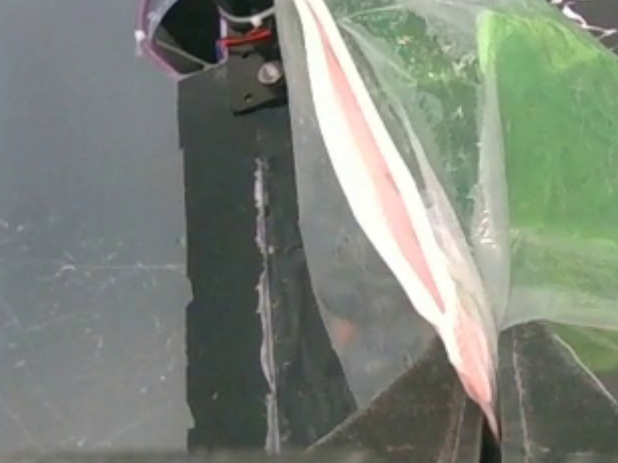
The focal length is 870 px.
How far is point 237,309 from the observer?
1.811 feet

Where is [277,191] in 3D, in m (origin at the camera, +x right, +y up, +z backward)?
(-0.017, 0.026, -0.581)

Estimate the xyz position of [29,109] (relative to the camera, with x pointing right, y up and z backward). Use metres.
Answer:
(-0.212, 0.097, -0.740)

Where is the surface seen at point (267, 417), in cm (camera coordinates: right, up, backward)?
(-2.0, -10.4, -50.7)

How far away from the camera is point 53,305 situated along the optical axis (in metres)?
0.63

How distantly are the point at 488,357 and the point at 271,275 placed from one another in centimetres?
44.8

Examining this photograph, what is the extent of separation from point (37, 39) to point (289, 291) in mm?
375

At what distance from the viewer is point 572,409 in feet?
0.29

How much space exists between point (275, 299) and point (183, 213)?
106 millimetres

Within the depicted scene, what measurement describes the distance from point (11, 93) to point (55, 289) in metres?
0.21

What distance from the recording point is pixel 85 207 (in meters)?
0.66

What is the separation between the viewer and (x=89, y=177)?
2.200ft

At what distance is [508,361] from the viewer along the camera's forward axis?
10.7cm

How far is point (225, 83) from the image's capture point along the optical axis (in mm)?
649

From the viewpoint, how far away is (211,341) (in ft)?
1.80

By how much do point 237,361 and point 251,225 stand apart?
91mm

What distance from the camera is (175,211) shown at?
24.24 inches
